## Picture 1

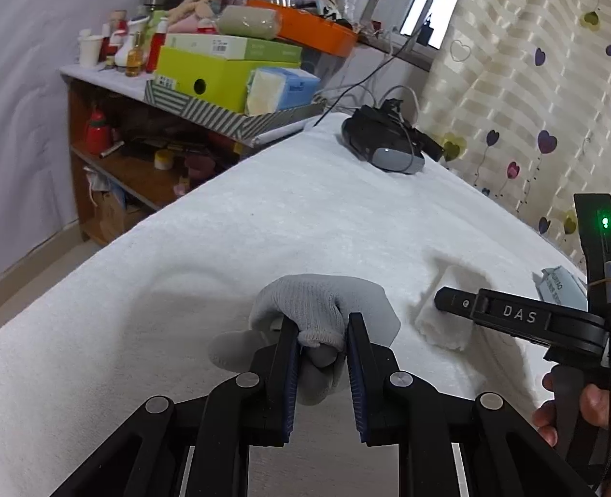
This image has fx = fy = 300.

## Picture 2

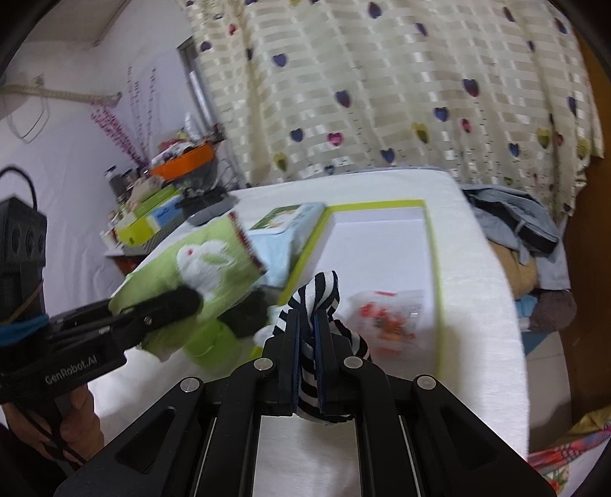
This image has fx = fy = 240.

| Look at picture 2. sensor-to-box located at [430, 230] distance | 256 millimetres |
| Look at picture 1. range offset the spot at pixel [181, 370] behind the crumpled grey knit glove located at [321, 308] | 27 millimetres |
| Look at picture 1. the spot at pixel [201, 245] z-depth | 207 millimetres |
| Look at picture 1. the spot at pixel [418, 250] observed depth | 298 millimetres |
